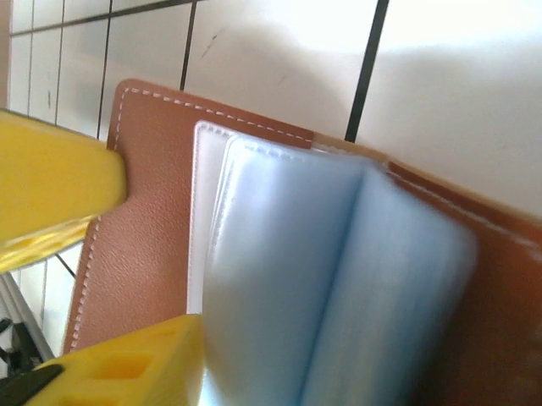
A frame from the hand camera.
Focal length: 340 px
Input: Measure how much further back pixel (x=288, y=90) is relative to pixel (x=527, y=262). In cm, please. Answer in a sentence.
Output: The gap is 5.6 cm.
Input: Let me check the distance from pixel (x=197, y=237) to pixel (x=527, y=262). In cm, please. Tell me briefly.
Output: approx 7.5 cm
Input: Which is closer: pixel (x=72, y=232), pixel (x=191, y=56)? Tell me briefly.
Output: Pixel (x=72, y=232).
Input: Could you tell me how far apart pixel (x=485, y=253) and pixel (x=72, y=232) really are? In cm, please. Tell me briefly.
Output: Straight line: 11.4 cm.
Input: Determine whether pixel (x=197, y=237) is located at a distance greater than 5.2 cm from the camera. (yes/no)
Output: yes
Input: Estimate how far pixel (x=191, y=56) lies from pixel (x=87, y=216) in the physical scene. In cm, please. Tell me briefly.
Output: Estimated: 10.4 cm.
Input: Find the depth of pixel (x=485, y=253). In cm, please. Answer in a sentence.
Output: I'd say 7.0 cm.
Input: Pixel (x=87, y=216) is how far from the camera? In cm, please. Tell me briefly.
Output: Close to 9.0 cm.
